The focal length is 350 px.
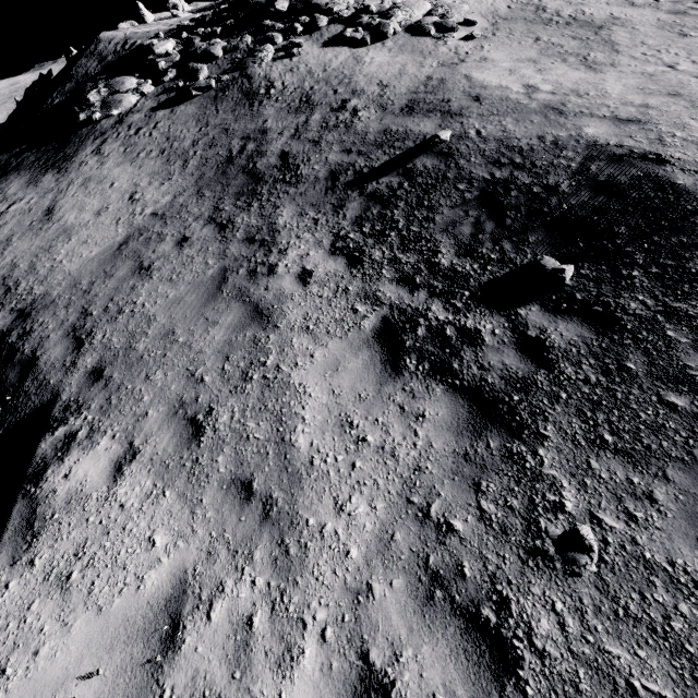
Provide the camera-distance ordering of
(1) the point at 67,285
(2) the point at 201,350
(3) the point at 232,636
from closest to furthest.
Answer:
(3) the point at 232,636 → (2) the point at 201,350 → (1) the point at 67,285

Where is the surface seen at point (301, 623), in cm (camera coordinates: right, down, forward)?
(-43, 247, 314)

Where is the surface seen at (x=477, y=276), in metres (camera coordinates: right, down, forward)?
(2.19, -1.24, 5.96)

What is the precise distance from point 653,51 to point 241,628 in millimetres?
18027

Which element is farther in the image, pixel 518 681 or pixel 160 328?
pixel 160 328

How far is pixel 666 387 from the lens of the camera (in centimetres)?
384

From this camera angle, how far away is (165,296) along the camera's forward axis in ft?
24.5

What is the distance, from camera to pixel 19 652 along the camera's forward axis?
3.25 meters

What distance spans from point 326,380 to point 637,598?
3710 millimetres

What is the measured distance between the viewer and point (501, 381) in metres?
4.45

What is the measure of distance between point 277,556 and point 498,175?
26.9ft

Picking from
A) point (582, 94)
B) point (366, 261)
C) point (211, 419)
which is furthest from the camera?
point (582, 94)

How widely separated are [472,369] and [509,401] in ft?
2.19

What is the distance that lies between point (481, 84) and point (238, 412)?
12307mm

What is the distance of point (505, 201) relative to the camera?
7.07 m

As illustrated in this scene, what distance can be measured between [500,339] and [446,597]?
325 centimetres

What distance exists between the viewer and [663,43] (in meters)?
11.6

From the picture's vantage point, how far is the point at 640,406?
3.78 metres

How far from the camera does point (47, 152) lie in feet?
47.2

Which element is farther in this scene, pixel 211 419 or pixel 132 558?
pixel 211 419

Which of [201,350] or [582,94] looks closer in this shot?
[201,350]

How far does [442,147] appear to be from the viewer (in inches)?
345

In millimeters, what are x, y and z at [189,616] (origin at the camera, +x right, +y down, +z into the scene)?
(-1508, 2528, 3295)
